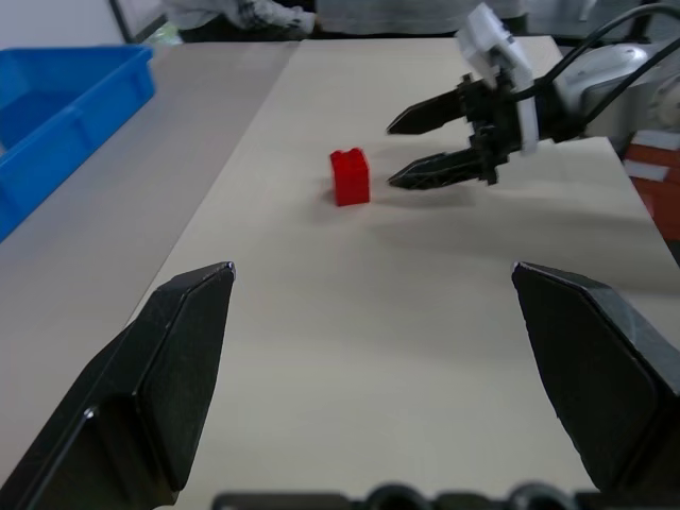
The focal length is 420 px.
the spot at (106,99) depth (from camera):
48.3 cm.
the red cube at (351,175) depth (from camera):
34.7 cm.
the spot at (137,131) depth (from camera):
51.8 cm.
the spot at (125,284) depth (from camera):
32.7 cm.
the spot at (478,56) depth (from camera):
28.7 cm.
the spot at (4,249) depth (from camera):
37.3 cm.
